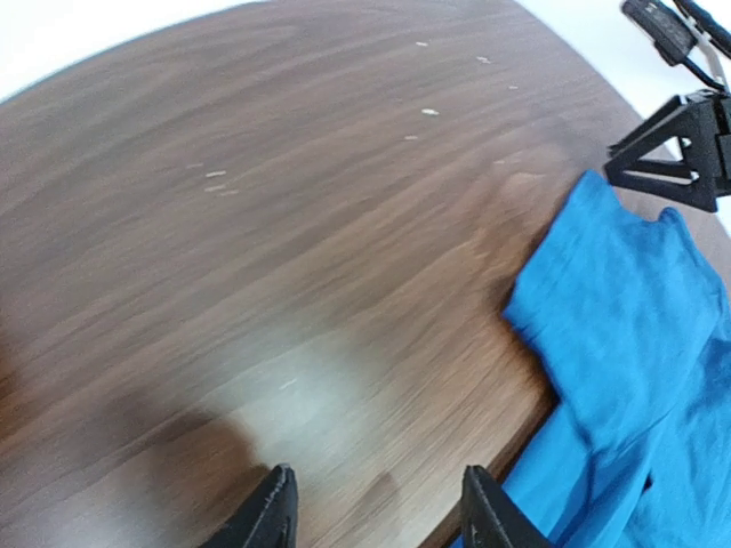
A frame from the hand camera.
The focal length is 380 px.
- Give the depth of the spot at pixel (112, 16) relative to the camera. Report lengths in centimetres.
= 17.6
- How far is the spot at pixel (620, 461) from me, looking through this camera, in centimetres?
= 15.1
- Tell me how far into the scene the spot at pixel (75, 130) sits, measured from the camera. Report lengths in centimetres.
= 14.6
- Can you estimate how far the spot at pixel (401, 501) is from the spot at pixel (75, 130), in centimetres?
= 23.3
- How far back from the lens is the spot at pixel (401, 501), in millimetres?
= 132
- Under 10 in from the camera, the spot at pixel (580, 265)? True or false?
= True
